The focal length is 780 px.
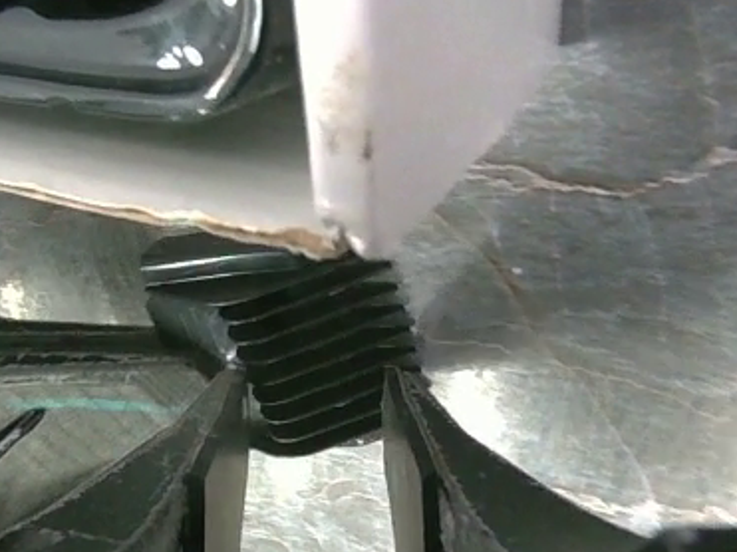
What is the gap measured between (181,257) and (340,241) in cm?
8.6

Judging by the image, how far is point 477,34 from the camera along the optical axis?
76 millimetres

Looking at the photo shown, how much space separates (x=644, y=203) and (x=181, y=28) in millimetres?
75

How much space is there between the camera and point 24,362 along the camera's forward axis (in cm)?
15.0

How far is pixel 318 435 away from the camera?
15.1 cm

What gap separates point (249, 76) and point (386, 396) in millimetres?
89

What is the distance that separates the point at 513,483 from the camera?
0.09m

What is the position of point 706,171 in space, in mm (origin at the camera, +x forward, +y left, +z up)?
(109, -47, 14)

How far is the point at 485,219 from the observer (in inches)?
5.11

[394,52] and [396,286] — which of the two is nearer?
[394,52]

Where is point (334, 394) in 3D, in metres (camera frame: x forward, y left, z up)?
(0.148, 0.007, -0.022)

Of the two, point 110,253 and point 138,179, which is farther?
point 110,253

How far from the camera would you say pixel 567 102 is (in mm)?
113

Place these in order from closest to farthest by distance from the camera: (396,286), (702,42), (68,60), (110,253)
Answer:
(68,60), (702,42), (396,286), (110,253)

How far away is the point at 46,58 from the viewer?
0.263 ft

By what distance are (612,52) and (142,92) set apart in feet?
0.21

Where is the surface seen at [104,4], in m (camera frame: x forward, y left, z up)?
(0.077, 0.027, 0.028)

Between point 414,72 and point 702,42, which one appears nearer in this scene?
point 414,72

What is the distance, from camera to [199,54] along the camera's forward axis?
6.9 cm

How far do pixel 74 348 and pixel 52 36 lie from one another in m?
0.09

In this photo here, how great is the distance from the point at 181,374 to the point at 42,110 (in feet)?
0.27

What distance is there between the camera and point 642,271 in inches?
4.80

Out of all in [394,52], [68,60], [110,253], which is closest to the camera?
[394,52]
